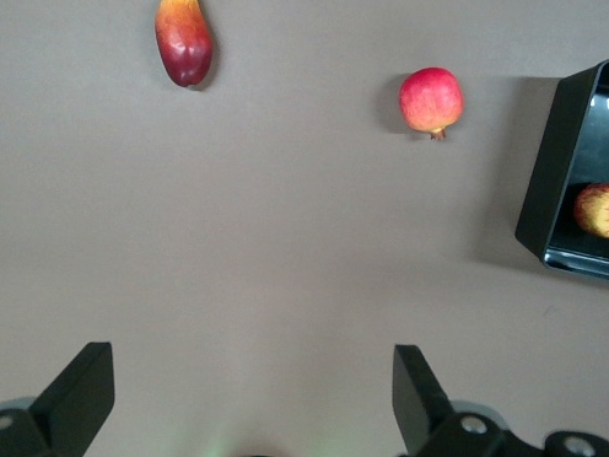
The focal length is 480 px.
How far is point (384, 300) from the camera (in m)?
0.67
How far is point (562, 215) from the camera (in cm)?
63.3
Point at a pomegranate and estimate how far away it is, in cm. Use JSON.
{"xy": [430, 95], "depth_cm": 55.7}
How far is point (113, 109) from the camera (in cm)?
65.7
